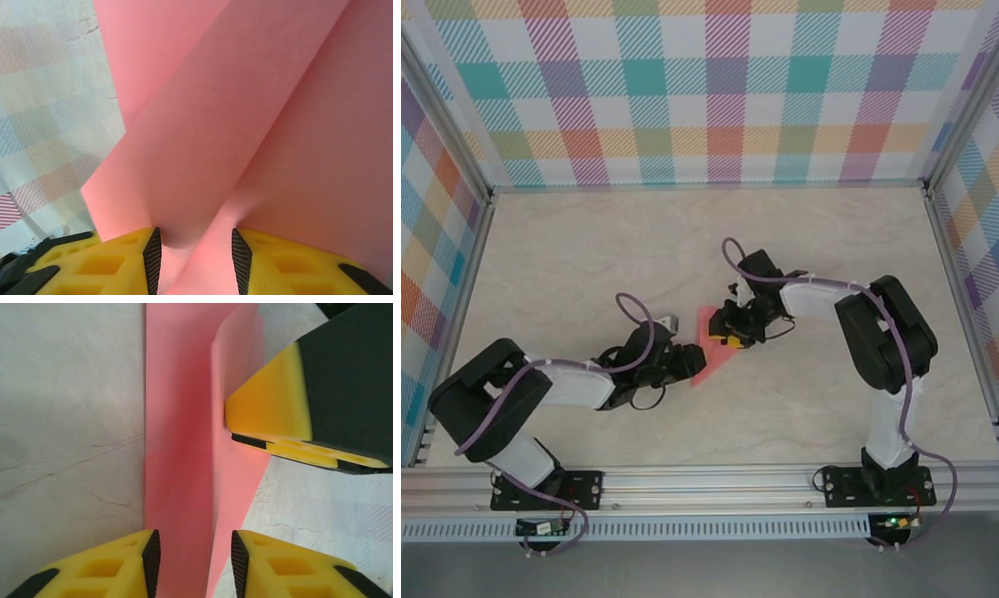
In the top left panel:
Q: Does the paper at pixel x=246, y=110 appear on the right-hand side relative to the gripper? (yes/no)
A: Yes.
